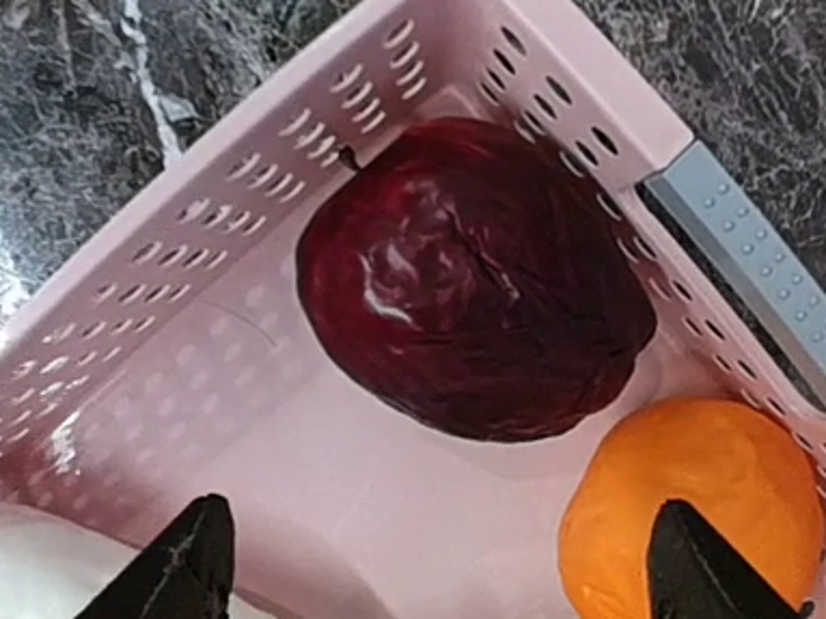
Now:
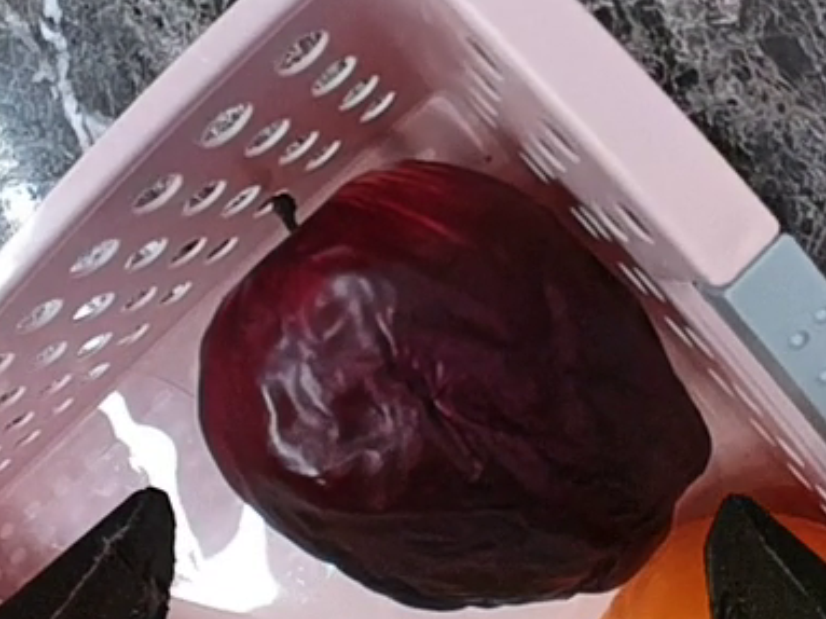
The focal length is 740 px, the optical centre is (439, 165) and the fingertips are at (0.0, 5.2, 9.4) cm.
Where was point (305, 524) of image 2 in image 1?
[386, 357]
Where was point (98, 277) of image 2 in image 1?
[234, 186]
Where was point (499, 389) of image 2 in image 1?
[522, 249]
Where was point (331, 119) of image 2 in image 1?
[389, 91]
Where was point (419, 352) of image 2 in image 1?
[472, 224]
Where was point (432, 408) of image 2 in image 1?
[481, 261]
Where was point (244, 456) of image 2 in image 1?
[343, 310]
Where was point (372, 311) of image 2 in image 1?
[441, 199]
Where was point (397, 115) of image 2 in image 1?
[422, 98]
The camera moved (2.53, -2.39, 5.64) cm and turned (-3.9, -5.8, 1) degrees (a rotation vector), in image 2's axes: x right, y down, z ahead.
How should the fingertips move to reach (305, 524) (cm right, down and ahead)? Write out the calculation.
Same point in image 1: (386, 357)
Lens distortion: too large to triangulate
Depth ≈ 10.2 cm
Right of the camera ≈ -2.0 cm
Down from the camera ≈ 5.5 cm
Offset = (right, down, depth) − fingertips = (-2.0, 5.5, 10.2) − (0.0, 5.2, 9.4) = (-2.0, 0.3, 0.8) cm
Would closing now pinch that exact spot? maybe
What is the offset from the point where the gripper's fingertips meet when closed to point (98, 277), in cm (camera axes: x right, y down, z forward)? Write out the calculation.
Same point in image 1: (234, 186)
Lens distortion: too large to triangulate
Depth ≈ 10.9 cm
Right of the camera ≈ -5.5 cm
Down from the camera ≈ 1.8 cm
Offset = (right, down, depth) − fingertips = (-5.5, 1.8, 10.9) − (0.0, 5.2, 9.4) = (-5.5, -3.4, 1.5) cm
Would closing now pinch that exact spot? no
